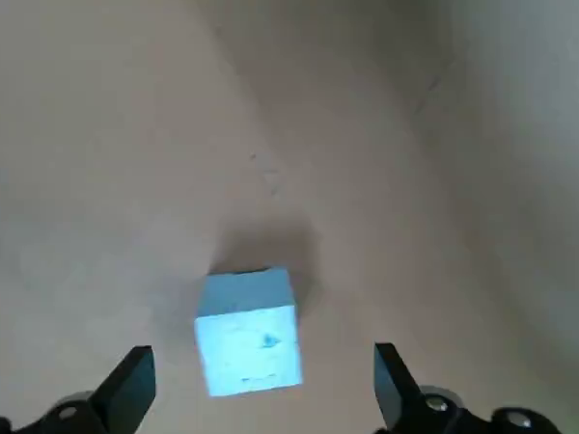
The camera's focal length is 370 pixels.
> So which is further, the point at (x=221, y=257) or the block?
point at (x=221, y=257)
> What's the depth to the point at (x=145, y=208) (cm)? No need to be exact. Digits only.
26
